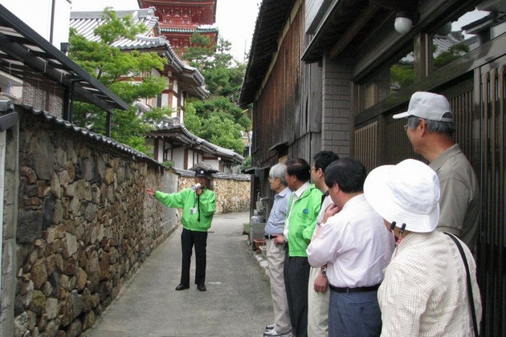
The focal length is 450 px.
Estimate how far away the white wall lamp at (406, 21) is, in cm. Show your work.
Edge pixels: (404, 10), (404, 34)
Actual size ~ 20.6 cm
Size in the image = 34 - 10 = 24 px
Depth = focal length * actual size / size in the image = 450 * 20.6 / 24 = 386.2 cm
